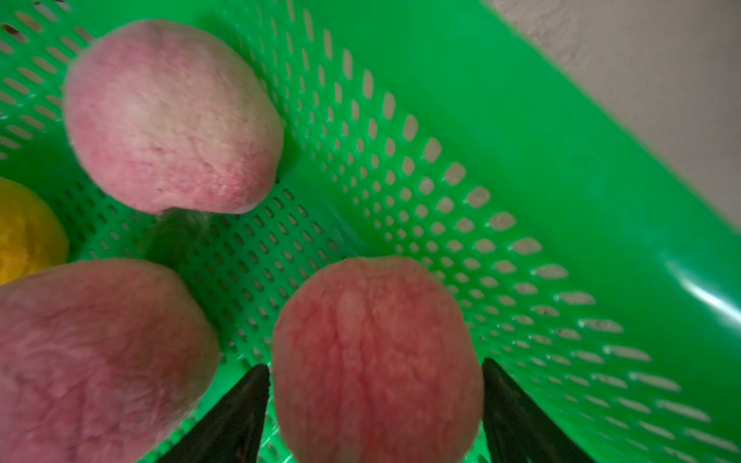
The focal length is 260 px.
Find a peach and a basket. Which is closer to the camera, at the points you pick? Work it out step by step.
Peach: at (376, 348), depth ~ 6.8 cm
Basket: at (560, 160), depth ~ 4.8 cm
Depths: 4.8 < 6.8
Closer: basket
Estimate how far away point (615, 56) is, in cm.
16.1
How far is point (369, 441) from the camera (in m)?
0.06
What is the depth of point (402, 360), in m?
0.07
